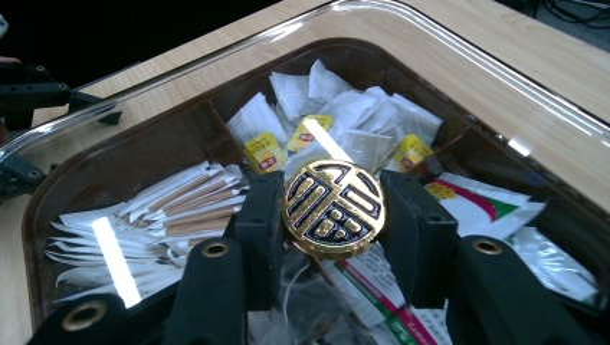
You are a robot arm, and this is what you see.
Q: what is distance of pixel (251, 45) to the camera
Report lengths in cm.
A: 35.2 centimeters
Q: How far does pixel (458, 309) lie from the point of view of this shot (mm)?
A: 69 millimeters
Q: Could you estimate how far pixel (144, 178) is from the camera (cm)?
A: 23.1 centimeters
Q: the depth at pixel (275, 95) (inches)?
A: 9.3 inches
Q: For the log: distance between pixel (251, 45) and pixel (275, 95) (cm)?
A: 14.9 centimeters
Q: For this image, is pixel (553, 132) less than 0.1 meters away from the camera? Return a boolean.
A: false
